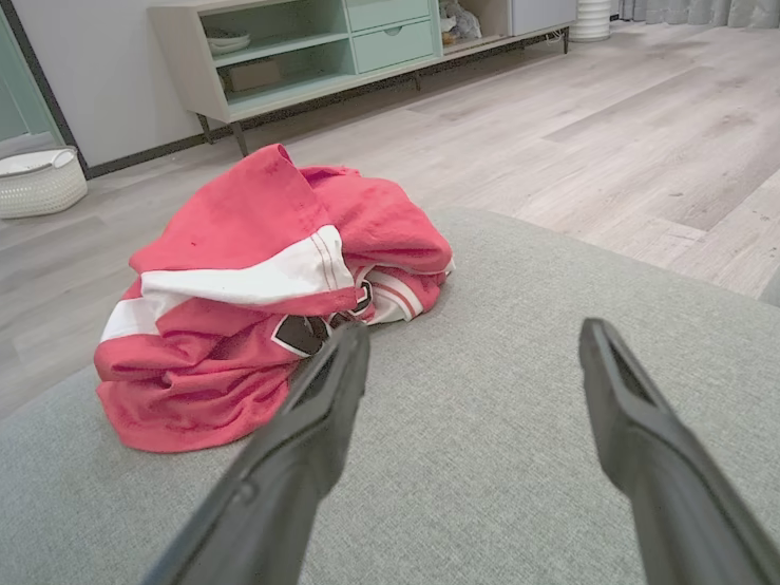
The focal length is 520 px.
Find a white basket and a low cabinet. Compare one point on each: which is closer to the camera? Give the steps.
White basket: at (29, 182), depth ≈ 157.9 cm
Low cabinet: at (359, 32), depth ≈ 201.4 cm
Compare the depths: 157.9 < 201.4
Closer: white basket
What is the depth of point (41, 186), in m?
1.600
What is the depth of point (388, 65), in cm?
216.6
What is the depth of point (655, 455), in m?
0.077
